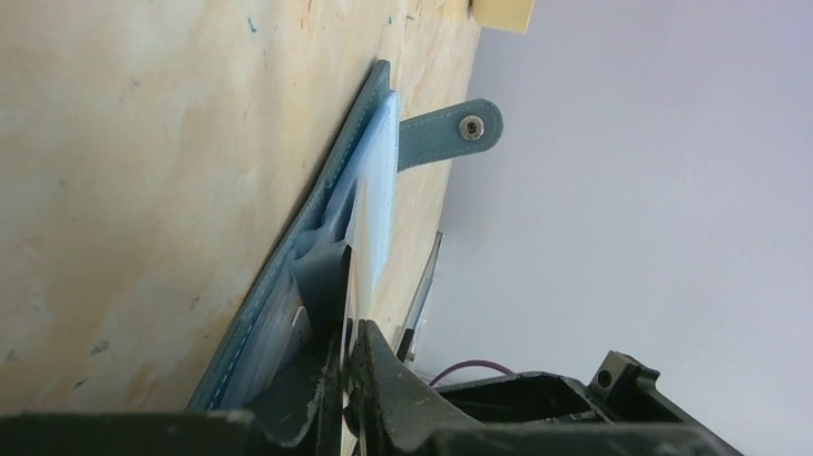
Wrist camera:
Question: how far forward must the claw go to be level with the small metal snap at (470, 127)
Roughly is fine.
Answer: ~86 mm

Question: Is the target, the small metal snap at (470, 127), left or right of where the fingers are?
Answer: right

